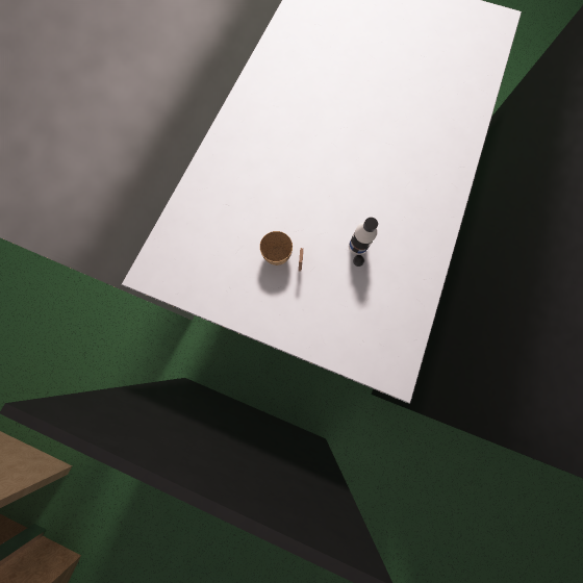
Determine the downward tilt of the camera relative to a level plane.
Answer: 76°
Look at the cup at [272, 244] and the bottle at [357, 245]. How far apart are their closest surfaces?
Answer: 0.147 meters
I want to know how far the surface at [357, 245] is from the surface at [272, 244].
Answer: 0.214 meters
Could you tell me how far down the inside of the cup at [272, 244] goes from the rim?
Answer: 0.059 meters
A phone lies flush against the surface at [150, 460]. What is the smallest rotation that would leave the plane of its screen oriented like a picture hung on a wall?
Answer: 0°
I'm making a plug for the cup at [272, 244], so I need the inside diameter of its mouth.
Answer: 0.077 meters
